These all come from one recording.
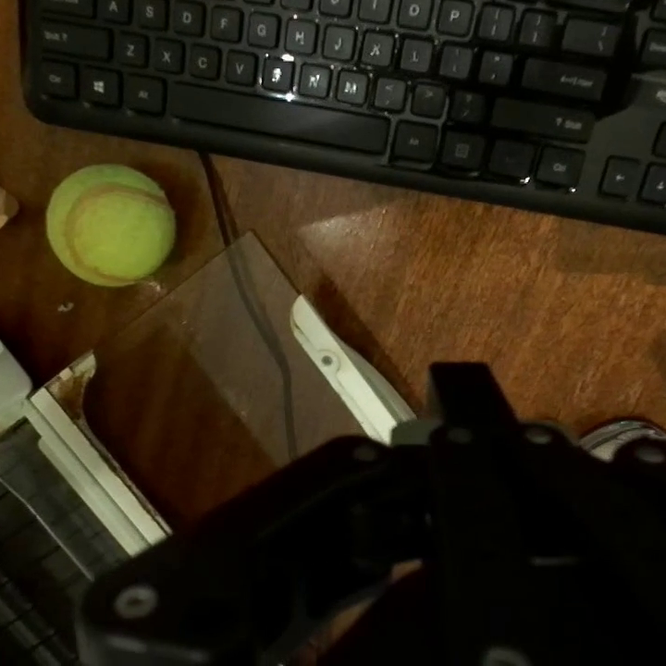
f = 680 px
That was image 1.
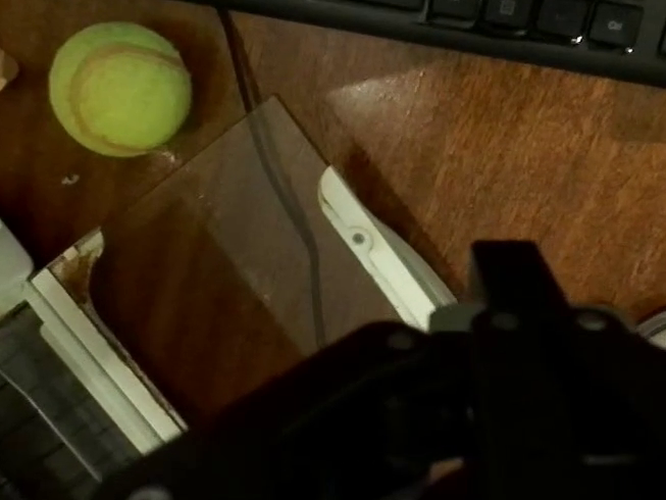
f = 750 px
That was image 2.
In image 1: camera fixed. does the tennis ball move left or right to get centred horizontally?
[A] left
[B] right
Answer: [B] right
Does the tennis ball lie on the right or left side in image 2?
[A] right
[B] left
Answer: [B] left
